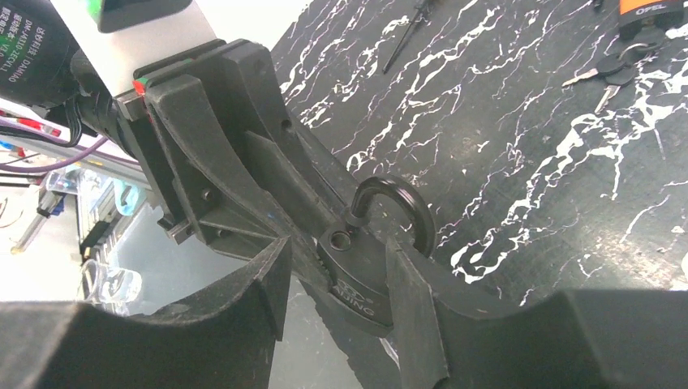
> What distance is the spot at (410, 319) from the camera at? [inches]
3.9 inches
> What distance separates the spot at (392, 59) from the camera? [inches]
20.2 inches
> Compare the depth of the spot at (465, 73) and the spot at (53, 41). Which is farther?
the spot at (465, 73)
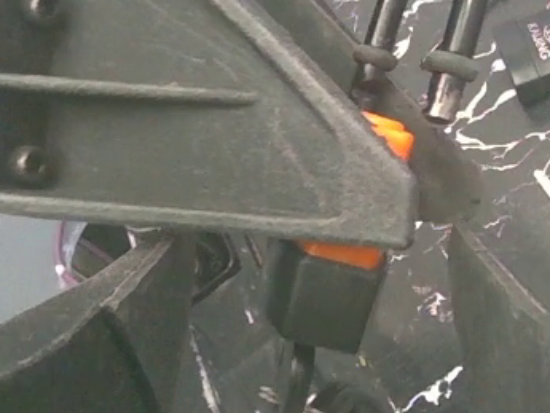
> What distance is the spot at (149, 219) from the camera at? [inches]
5.1 inches
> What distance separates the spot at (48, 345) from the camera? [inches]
3.3 inches
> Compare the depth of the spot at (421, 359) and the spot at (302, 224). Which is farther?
the spot at (421, 359)
